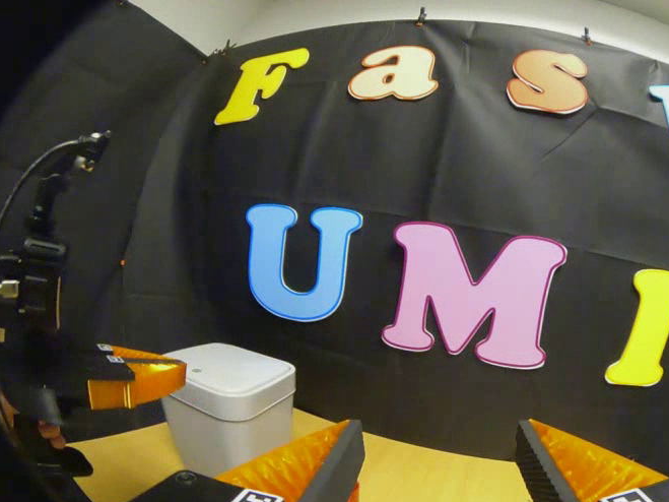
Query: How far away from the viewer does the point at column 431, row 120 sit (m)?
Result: The distance from the camera to the point at column 431, row 120 is 0.775 meters.
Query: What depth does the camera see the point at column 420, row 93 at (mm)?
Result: The camera is separated from the point at column 420, row 93 by 794 millimeters.
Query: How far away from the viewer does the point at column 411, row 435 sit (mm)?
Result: The distance between the lens and the point at column 411, row 435 is 752 millimeters.
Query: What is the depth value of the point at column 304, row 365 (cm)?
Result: Looking through the camera, the point at column 304, row 365 is about 89.6 centimeters away.
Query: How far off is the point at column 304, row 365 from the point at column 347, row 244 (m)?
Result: The segment joining the point at column 347, row 244 and the point at column 304, row 365 has a length of 0.415 meters.
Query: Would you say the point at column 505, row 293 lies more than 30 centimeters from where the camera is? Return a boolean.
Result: True
